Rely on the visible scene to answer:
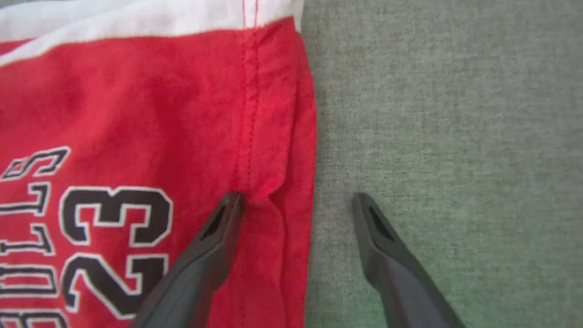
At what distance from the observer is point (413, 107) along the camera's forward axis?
0.10m

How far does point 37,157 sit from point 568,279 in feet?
0.56

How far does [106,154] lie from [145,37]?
1.59 inches

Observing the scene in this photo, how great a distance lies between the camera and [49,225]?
82 mm

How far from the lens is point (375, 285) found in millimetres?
81

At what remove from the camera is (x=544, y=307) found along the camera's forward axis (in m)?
0.09

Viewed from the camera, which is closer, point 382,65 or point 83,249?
point 83,249

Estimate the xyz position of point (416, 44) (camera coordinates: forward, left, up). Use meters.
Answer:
(0.102, -0.044, 0.043)

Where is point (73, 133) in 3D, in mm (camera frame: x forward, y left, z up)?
(88, 67, 9)

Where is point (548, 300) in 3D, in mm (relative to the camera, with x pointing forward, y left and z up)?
(86, -80, -43)

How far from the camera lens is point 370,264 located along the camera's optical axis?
0.08 metres

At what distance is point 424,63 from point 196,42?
7.8cm

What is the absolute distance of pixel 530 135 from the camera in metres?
0.09

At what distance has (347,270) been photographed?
0.307 feet

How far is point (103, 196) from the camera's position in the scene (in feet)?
0.27

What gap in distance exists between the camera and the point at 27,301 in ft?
0.27

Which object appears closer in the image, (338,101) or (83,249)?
(83,249)

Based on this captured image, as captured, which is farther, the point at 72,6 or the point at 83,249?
the point at 72,6

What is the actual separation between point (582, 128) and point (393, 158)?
6.5cm

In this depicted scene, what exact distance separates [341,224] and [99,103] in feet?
0.28
